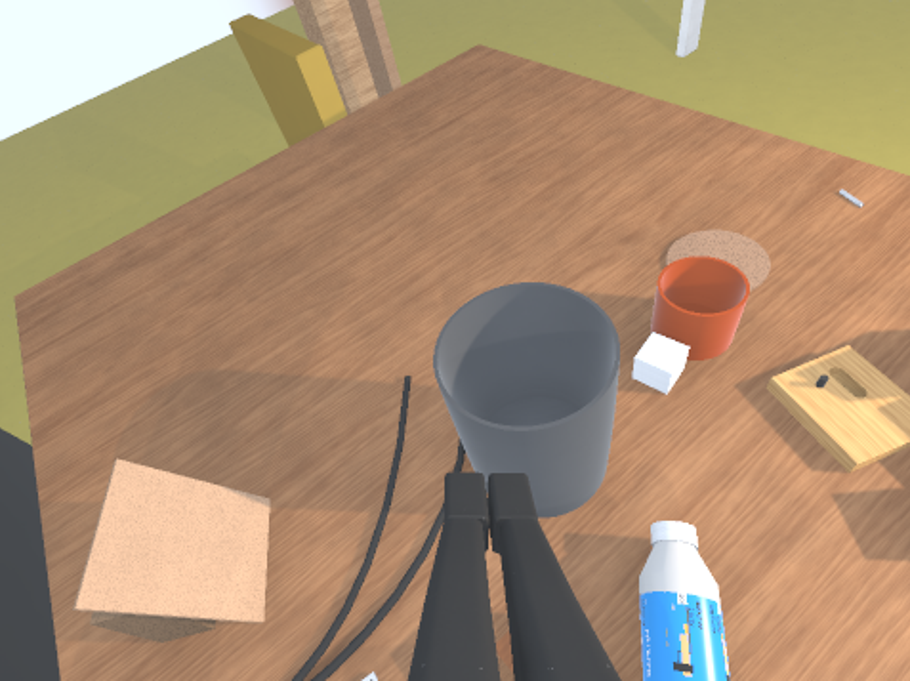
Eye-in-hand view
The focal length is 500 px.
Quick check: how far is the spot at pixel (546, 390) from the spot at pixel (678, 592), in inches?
7.7
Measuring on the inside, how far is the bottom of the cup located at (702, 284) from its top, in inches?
2.4
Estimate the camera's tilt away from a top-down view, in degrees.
40
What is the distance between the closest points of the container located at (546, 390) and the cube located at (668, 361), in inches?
2.2
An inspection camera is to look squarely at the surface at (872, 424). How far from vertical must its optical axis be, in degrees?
0
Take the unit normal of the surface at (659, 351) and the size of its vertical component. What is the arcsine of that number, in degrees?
90
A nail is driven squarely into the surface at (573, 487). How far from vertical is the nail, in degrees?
89
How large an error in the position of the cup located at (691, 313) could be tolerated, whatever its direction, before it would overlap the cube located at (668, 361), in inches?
0.3
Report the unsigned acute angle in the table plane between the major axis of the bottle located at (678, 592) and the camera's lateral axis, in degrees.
80
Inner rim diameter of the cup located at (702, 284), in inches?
2.7
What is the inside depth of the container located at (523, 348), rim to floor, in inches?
5.9
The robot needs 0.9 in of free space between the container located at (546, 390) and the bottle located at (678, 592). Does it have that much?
yes
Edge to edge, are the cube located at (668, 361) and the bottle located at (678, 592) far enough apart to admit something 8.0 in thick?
no
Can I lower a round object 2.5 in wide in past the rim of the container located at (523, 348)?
yes
